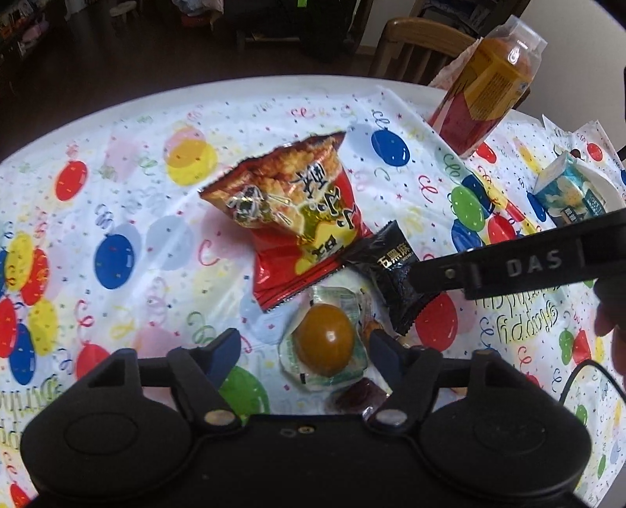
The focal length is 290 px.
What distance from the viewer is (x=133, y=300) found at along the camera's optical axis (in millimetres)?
182

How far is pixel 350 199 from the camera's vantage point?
183mm

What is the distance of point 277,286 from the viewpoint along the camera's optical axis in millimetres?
198

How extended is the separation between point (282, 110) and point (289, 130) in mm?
33

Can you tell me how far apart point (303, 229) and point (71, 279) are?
0.615ft

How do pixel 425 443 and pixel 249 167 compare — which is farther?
pixel 249 167

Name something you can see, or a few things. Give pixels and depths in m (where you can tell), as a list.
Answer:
- white plastic tablecloth (129,183): 0.212 m
- red crinkled snack bag (297,219): 0.166 m
- clear-wrapped brown egg (324,340)
- wooden chair (420,47): 0.512 m

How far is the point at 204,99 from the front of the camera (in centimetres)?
26.1

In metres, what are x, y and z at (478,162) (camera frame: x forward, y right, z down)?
(0.302, 0.213, -0.129)

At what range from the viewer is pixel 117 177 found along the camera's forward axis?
212 millimetres

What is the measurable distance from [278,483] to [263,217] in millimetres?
140

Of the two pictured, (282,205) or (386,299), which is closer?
(282,205)

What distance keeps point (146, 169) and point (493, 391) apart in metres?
0.277

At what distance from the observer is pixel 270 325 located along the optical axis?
0.195m

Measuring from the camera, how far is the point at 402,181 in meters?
0.261

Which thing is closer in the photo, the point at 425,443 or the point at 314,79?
the point at 425,443

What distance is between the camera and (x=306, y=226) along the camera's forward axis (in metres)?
0.169

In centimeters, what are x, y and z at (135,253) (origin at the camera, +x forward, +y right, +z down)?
(19.4, -13.0, -0.9)
